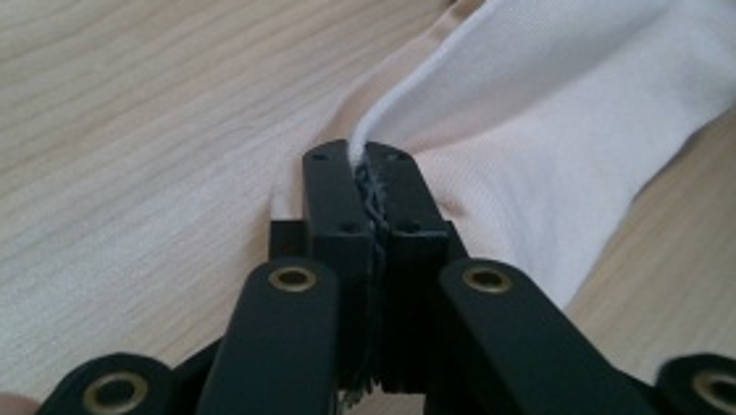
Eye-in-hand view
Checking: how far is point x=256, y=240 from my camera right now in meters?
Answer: About 0.149 m
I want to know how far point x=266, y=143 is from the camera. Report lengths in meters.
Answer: About 0.161 m
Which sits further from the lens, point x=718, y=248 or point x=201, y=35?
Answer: Point x=718, y=248
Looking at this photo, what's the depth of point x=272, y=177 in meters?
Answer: About 0.158 m
